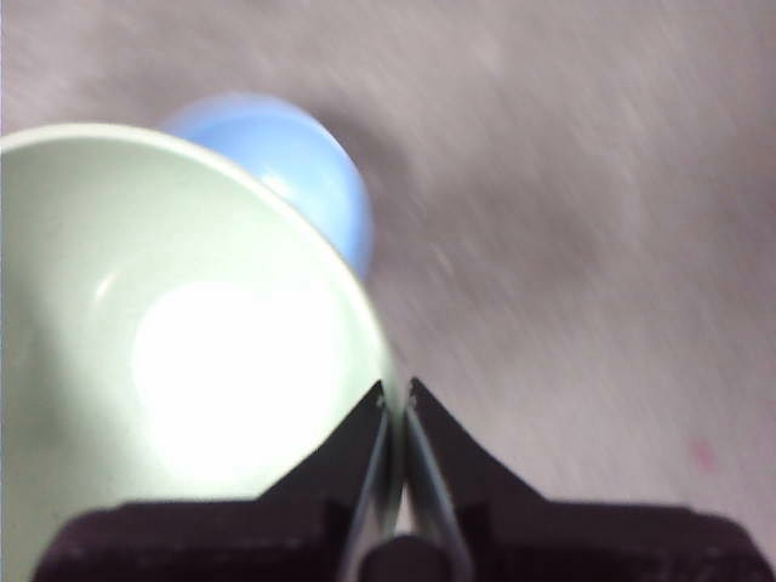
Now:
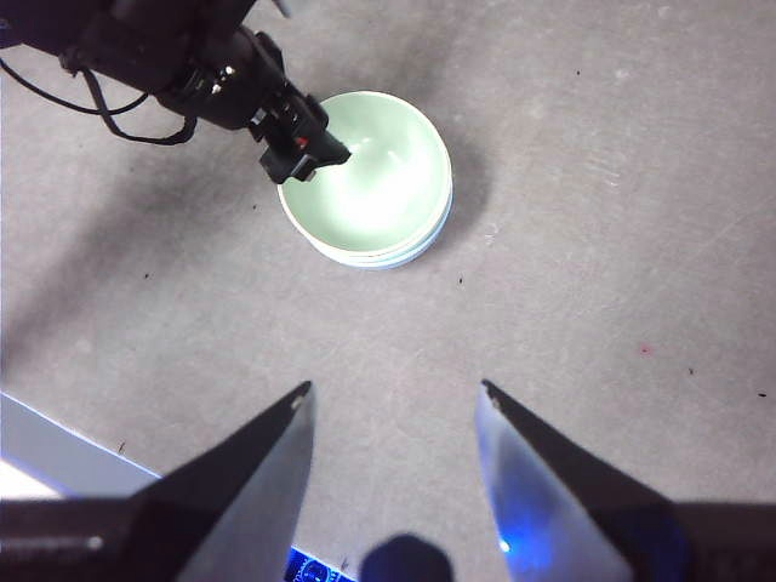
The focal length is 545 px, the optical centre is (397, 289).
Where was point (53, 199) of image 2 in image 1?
out of view
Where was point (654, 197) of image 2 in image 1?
[691, 177]
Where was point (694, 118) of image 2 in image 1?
[744, 35]
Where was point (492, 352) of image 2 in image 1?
hidden
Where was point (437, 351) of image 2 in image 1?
hidden
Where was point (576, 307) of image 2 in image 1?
[581, 376]
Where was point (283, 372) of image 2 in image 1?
hidden
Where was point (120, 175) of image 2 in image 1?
out of view
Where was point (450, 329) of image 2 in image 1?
hidden
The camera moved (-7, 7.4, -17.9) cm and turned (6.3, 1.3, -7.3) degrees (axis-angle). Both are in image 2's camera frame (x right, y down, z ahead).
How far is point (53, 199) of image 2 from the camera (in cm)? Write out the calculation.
Same point in image 1: out of view, so can't triangulate
Estimated depth: about 56.2 cm
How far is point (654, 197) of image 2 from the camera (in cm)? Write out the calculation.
Same point in image 1: (691, 177)
Lens distortion: small
Corrected for the turn = (691, 177) rotated by (-6.3, -1.3, 7.3) degrees = (679, 275)
Shift in y = 275 - 197 = 78 px
Pixels from centre = 275 - 289 = -14 px
Depth = (focal length * move down - pixels from centre * move ahead) / shift = (545 * 7.4 - (-14) * (-17.9)) / 78 = (4033 - 250.6) / 78 = 3782.4 / 78 = 48.5 cm
